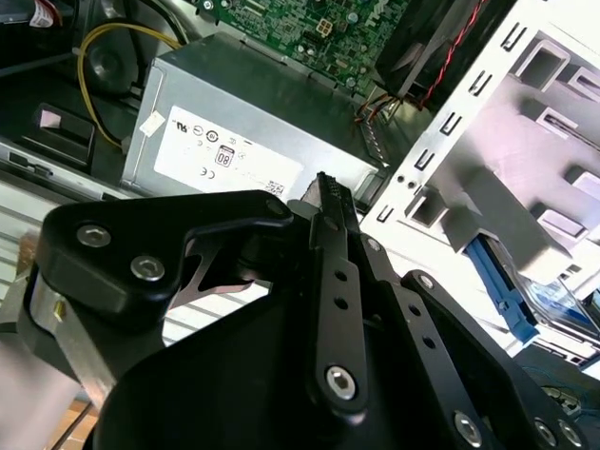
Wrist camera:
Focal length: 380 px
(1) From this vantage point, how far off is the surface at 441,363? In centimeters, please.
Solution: 8 centimeters
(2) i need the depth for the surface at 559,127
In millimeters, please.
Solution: 327 millimeters
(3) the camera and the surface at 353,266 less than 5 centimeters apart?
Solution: No
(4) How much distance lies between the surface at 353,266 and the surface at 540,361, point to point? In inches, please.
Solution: 81 inches
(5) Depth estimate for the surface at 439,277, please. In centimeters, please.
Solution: 45 centimeters
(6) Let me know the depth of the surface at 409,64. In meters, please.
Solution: 0.21 meters
